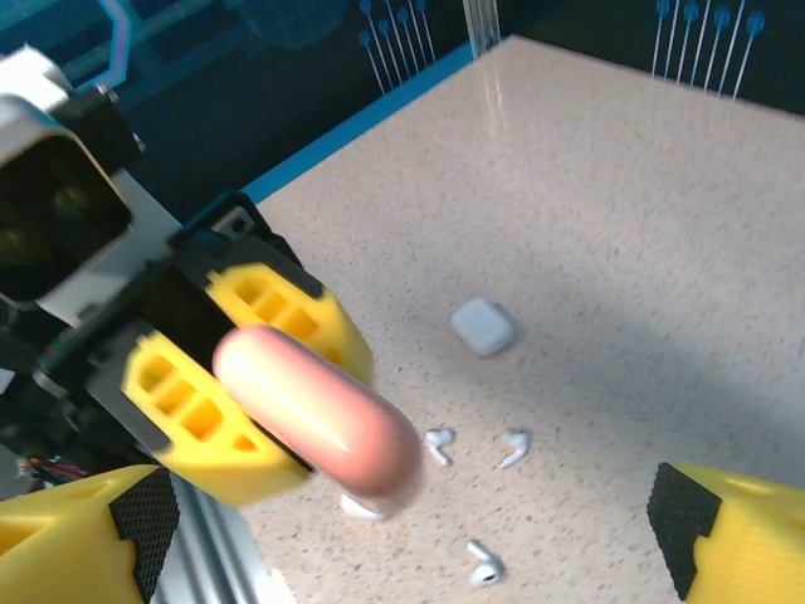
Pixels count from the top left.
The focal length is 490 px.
is the pink case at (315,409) left of the jaws

yes

What forward distance along the gripper's pointing direction separates the fingertips from the pink case (centimeters)? No need to be exact.

2 centimeters

